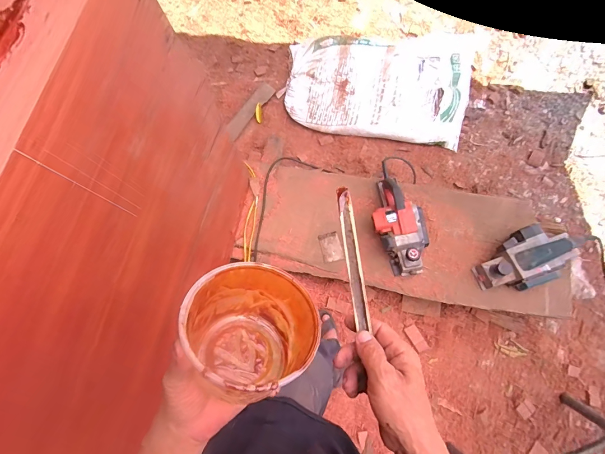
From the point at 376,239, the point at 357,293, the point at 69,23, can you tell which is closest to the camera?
the point at 357,293

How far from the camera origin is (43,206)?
48.4 cm

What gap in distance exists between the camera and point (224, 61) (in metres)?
1.711

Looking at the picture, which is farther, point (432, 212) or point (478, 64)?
point (478, 64)

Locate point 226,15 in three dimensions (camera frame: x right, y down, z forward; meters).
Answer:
(-0.439, -1.214, 1.834)

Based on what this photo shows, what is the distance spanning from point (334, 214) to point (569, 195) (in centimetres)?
102.4

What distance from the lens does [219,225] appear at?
1127mm

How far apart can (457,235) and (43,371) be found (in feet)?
3.963

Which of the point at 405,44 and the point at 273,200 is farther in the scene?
the point at 405,44

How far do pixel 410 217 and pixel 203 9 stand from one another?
1.755m

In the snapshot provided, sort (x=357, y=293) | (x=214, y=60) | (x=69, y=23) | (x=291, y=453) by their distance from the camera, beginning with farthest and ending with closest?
(x=214, y=60)
(x=69, y=23)
(x=291, y=453)
(x=357, y=293)

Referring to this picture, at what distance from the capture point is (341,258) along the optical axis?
1.199 m

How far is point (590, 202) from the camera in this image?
137.1 cm

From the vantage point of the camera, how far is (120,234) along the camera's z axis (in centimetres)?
65.9

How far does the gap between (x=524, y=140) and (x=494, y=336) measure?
2.971ft

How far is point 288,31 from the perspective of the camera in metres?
1.742

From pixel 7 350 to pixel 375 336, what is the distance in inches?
20.84

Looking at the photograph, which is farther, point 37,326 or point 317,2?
point 317,2

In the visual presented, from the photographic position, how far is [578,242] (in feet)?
3.376

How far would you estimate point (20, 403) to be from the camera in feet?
1.665

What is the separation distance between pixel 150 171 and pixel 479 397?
129.0 centimetres

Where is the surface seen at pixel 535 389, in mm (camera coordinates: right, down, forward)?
(827, 578, 1134)

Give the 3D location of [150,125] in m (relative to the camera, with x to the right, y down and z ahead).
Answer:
(-0.331, -0.221, 0.698)
